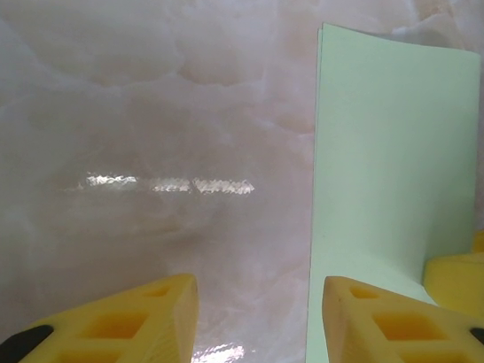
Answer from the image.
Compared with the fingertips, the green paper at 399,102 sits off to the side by 2.4 in to the right.
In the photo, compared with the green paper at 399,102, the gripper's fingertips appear lower.
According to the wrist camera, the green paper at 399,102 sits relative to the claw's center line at 1.1 in up.
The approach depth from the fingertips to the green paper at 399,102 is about 3.3 in.
